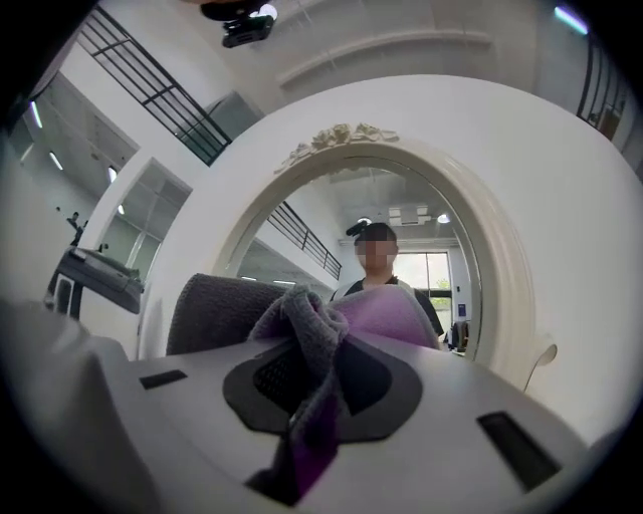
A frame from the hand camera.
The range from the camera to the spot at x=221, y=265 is 0.314 m.
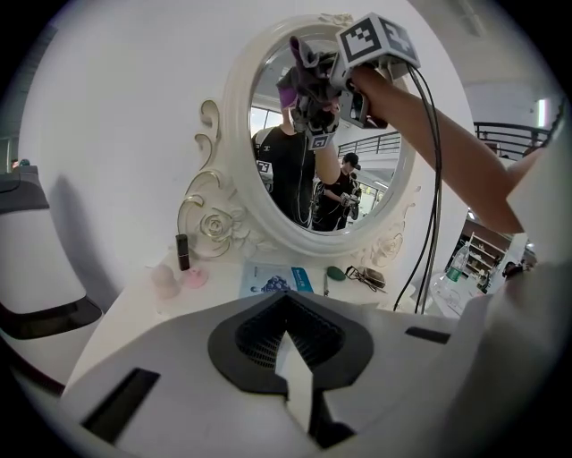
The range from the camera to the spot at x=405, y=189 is 0.310 m.
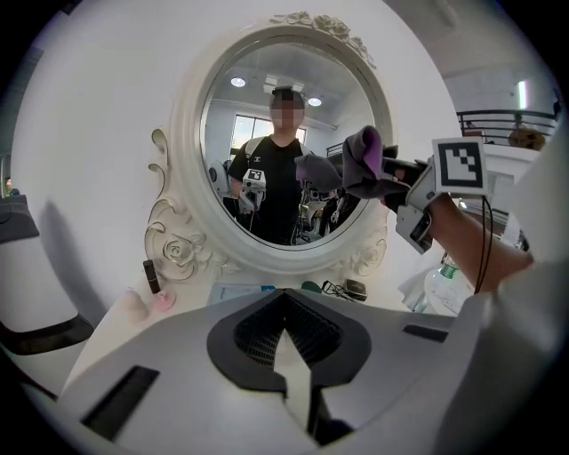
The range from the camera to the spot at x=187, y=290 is 0.240 m.
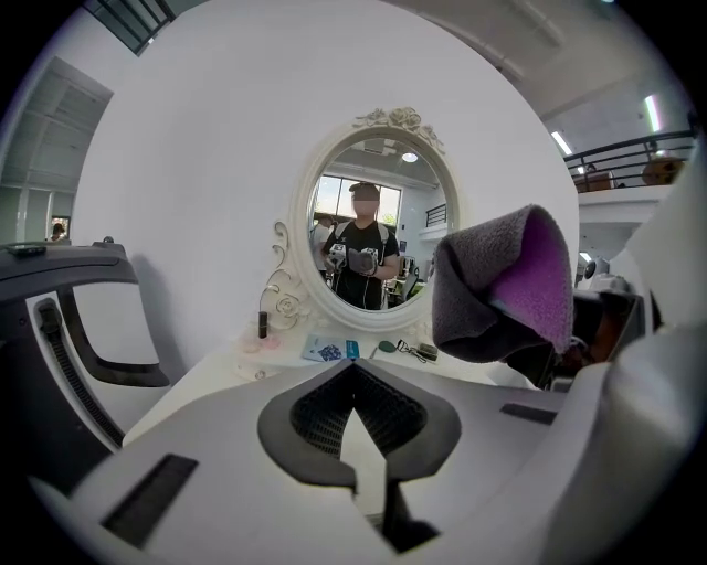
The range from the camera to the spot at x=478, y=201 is 0.461 m.
